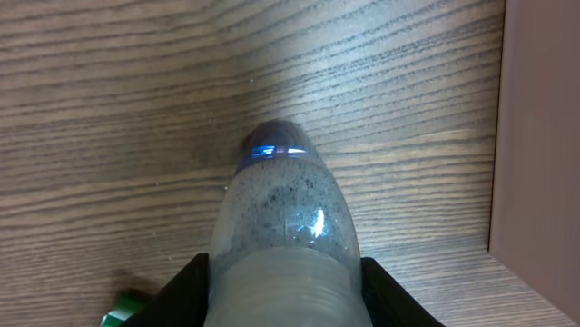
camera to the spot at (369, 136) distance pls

17.9 cm.

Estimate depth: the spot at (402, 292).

6.9 cm.

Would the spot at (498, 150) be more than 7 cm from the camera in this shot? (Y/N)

Y.

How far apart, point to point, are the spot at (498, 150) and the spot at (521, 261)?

6.7 cm.

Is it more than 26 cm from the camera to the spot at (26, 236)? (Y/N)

N.

